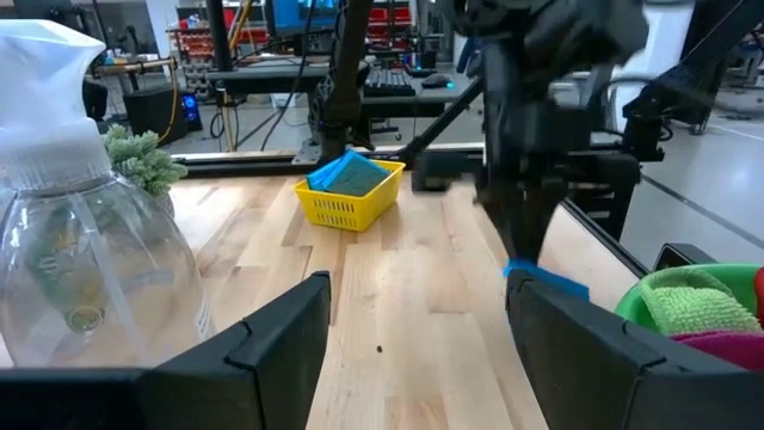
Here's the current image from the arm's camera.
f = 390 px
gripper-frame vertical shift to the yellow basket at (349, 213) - down: 4.6 inches
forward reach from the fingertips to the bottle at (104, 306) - 1.8 inches
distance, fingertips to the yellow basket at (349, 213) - 16.6 inches
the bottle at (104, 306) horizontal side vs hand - left
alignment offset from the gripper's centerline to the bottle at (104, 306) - left: 5.2 inches, down: 1.4 inches
